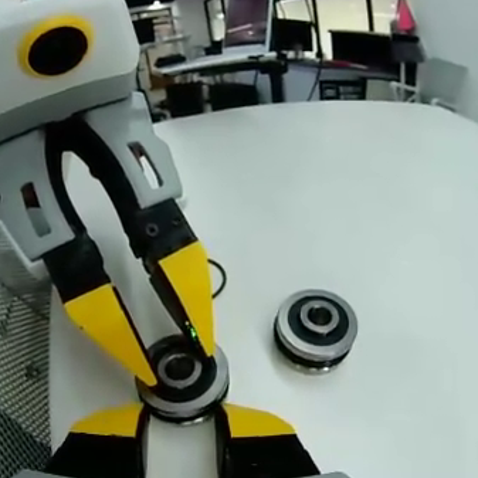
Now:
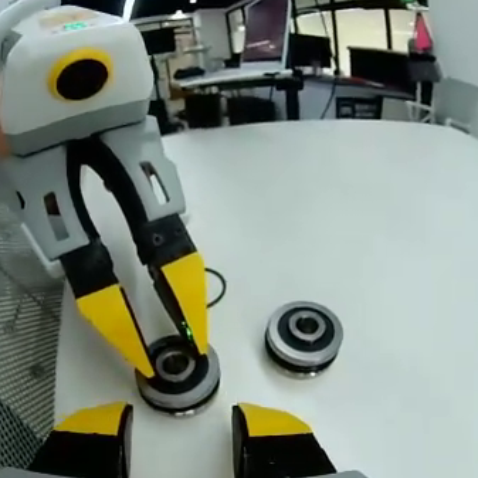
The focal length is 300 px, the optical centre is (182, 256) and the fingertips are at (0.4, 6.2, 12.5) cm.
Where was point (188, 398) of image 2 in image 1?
[196, 405]
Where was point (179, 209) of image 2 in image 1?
[175, 193]
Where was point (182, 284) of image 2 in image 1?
[182, 279]
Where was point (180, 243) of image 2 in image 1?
[179, 232]
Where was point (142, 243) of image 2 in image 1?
[135, 234]
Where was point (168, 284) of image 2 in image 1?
[166, 279]
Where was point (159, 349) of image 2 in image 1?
[160, 352]
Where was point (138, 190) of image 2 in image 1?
[127, 175]
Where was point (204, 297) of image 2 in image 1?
[209, 291]
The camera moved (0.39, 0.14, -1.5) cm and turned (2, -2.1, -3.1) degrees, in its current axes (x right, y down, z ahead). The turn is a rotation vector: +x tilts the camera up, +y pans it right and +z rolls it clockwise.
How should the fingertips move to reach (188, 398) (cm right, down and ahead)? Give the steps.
Match in image 1: (196, 405)
Lens distortion: large, but it has little effect on this depth
Corrected for the turn = (196, 405) rotated by (-2, 2.1, 3.1) degrees = (199, 419)
Parallax in y = 419 - 398 = 21 px
Pixels from centre = 419 - 256 = 163 px
Depth = (focal length * move down - pixels from centre * move ahead) / parallax = (300 * 0.14 - 163 * (-1.5)) / 21 = (42 - (-244.5)) / 21 = 286.5 / 21 = 13.6 cm
Right of the camera ≈ 0.3 cm
Down from the camera ≈ 7.0 cm
From the fingertips = (right, down, depth) - fingertips = (0.3, 7.0, 13.6) - (0.4, 6.2, 12.5) = (-0.1, 0.8, 1.1) cm
Is that point where the fingertips would close? maybe
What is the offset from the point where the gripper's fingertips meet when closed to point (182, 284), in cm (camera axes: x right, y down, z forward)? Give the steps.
Match in image 1: (182, 279)
Lens distortion: small
Corrected for the turn = (182, 279) rotated by (-2, 2.1, 3.1) degrees = (191, 290)
Parallax in x = 191 - 182 = 9 px, too small to triangulate
Depth by eye ≈ 14.0 cm
Right of the camera = (x - centre x) * depth / focal length = (182 - 182) * 14.0 / 300 = 0.0 cm
Down from the camera = (y - centre y) * depth / focal length = (284 - 256) * 14.0 / 300 = 1.3 cm
From the fingertips = (right, down, depth) - fingertips = (0.0, 1.3, 14.0) - (0.4, 6.2, 12.5) = (-0.4, -4.9, 1.5) cm
Is that point where the fingertips would close? no
